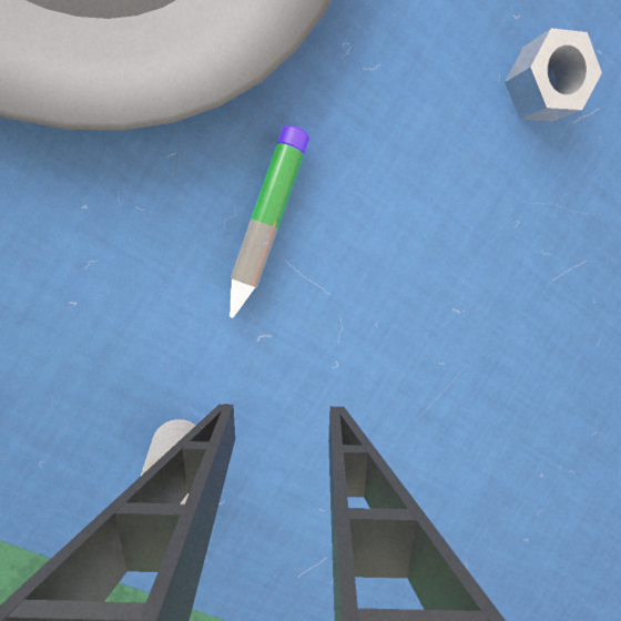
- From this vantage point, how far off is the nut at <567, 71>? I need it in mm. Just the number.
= 235
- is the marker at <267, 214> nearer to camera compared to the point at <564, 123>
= yes
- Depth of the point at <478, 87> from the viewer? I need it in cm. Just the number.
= 23.4
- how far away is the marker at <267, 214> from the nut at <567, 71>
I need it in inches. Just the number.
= 7.4
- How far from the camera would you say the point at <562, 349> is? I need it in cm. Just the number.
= 27.0
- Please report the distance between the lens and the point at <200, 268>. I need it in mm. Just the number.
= 213
